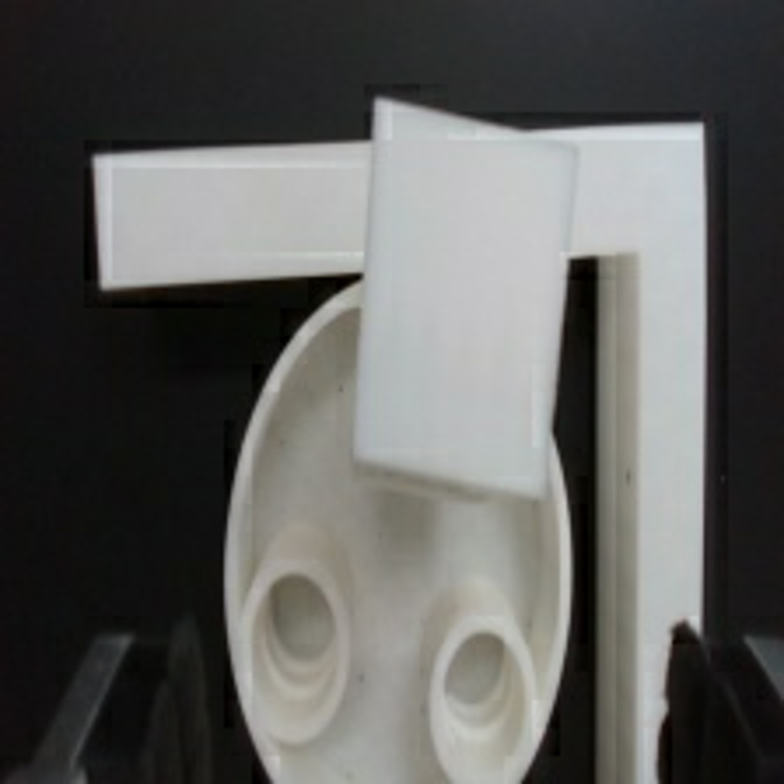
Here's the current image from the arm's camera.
(1) The leg at (463, 299) width?
Solution: approximately 34 millimetres
(2) Compare the depth of the seat at (631, 211) and the leg at (463, 299). Which is farther?
Solution: the seat
